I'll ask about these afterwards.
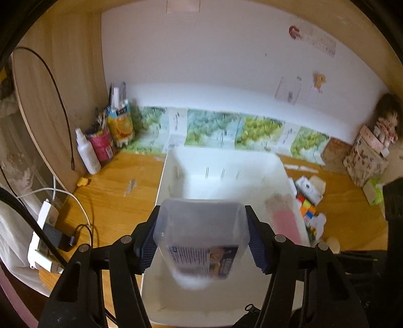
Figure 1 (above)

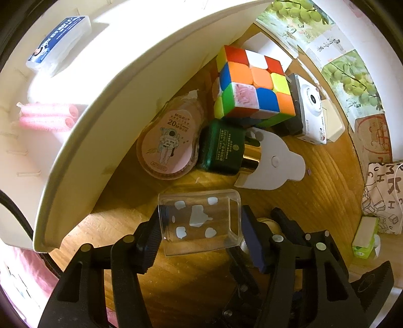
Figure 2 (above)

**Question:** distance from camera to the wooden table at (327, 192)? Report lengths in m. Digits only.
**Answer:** 0.181

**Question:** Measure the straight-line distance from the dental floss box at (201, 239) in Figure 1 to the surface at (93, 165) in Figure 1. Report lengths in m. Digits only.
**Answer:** 0.400

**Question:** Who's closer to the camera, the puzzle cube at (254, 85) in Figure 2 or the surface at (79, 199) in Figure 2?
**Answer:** surface at (79, 199) in Figure 2

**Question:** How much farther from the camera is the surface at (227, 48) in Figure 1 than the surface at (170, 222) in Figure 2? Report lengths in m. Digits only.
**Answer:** 0.191

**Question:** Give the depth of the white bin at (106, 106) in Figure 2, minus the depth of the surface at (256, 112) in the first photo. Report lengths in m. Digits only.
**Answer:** -0.374

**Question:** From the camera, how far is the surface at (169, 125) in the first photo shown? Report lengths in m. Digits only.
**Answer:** 0.477

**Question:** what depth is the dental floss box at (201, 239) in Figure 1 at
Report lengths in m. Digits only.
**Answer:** 0.076

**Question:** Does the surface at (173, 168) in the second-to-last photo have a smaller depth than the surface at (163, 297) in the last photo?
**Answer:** No.

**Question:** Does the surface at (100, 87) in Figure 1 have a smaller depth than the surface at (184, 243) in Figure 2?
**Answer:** No.

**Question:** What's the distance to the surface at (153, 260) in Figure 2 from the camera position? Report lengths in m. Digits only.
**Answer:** 0.078

